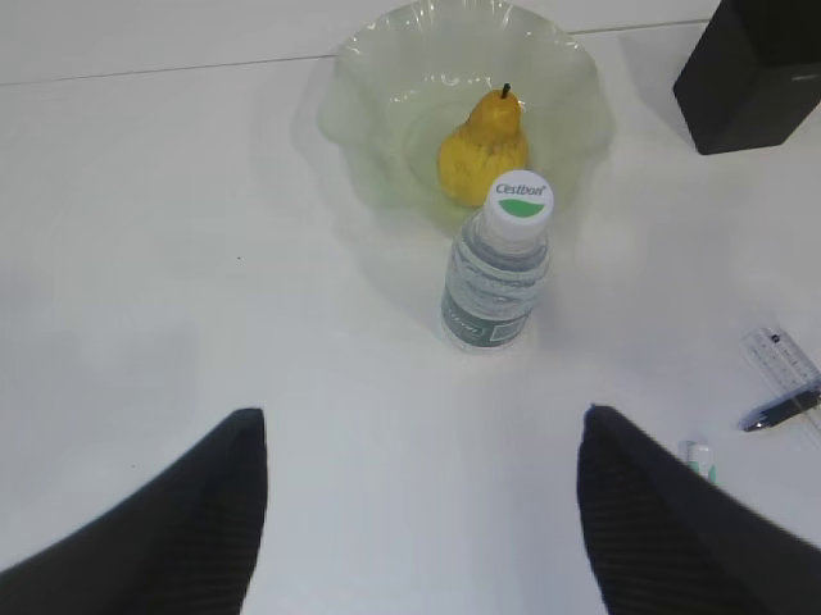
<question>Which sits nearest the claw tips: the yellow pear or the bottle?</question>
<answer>the bottle</answer>
